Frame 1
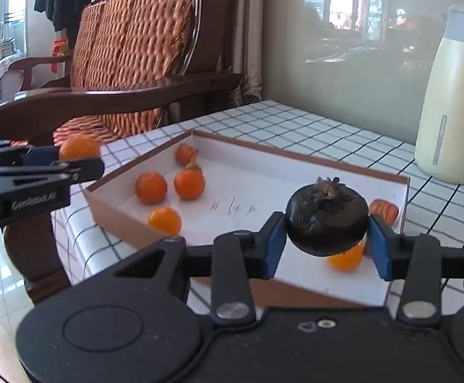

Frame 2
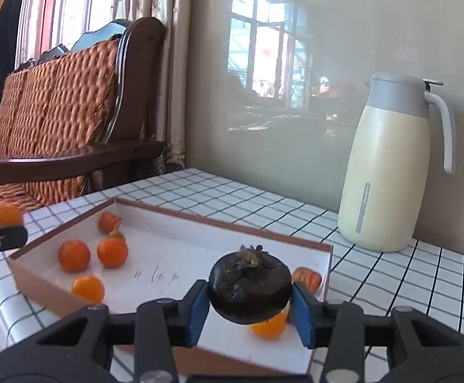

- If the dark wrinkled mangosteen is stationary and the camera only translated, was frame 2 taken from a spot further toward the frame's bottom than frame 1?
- no
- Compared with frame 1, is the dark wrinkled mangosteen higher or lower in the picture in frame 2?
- lower
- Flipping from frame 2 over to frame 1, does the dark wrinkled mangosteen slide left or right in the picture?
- right
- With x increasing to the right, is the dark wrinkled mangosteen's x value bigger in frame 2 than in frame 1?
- no
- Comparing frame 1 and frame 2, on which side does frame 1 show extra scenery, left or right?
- left
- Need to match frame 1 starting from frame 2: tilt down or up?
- down
